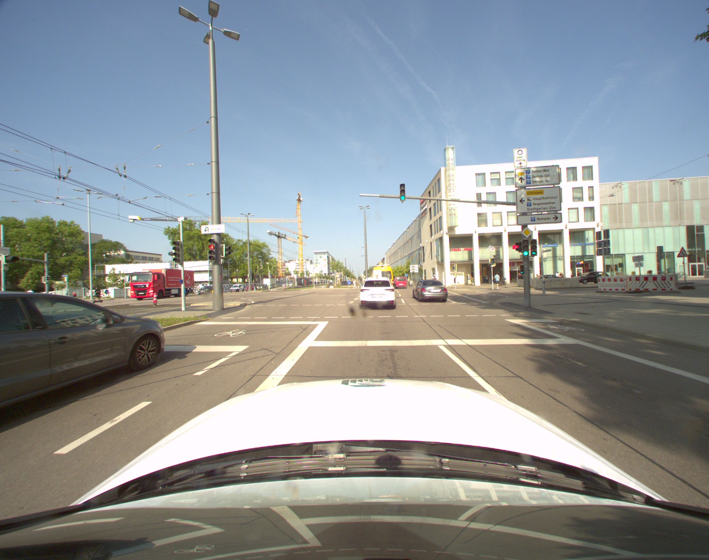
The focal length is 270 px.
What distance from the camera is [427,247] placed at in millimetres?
58971

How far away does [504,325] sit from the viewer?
830 cm

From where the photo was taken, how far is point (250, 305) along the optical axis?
15.8 m

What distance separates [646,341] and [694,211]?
68.1 metres

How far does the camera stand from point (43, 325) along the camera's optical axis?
3184mm

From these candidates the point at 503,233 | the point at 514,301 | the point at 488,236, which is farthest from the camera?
the point at 488,236

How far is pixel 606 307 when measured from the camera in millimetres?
11083

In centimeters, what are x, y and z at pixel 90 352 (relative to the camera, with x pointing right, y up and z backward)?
(-371, -100, -367)

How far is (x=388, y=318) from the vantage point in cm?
1007

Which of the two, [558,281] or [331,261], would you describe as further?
[331,261]

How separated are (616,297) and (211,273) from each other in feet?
261

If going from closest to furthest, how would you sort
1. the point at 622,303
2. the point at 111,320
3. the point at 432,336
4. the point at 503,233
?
the point at 111,320 → the point at 432,336 → the point at 622,303 → the point at 503,233

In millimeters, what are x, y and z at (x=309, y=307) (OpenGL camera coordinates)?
(-2721, -1548, -14443)

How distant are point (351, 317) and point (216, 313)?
6.48 m

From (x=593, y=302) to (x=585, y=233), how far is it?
47.7 m

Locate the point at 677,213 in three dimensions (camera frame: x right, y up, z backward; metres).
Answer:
(56.75, 11.47, -47.29)

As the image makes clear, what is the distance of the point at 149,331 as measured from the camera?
4761 mm

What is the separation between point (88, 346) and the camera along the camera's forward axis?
3683 mm

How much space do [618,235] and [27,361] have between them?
68252mm

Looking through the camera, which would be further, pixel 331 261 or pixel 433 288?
pixel 331 261

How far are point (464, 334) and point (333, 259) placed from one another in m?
48.6

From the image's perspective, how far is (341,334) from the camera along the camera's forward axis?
7412 millimetres

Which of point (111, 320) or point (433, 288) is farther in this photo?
point (433, 288)
